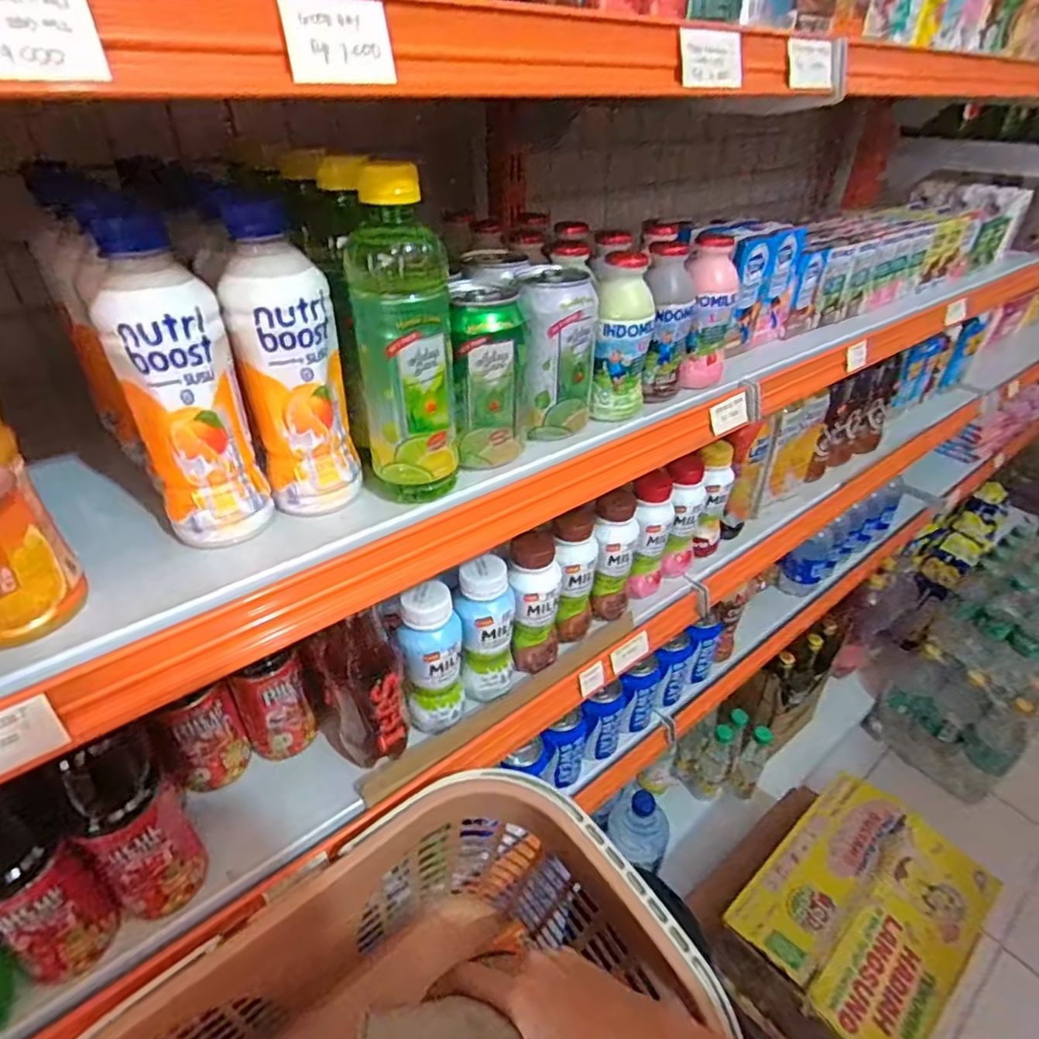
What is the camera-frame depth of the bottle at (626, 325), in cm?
46.6
